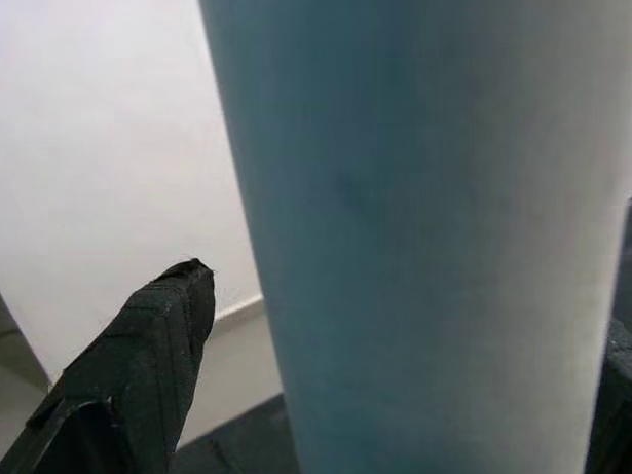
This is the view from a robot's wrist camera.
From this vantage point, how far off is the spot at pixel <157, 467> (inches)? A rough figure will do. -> 3
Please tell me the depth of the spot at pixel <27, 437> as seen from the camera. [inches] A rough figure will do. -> 2
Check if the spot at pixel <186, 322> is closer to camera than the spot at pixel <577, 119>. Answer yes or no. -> No
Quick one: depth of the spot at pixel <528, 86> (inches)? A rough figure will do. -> 2
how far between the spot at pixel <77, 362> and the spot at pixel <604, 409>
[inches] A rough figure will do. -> 3
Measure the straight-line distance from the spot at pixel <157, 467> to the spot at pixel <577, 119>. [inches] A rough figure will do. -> 3
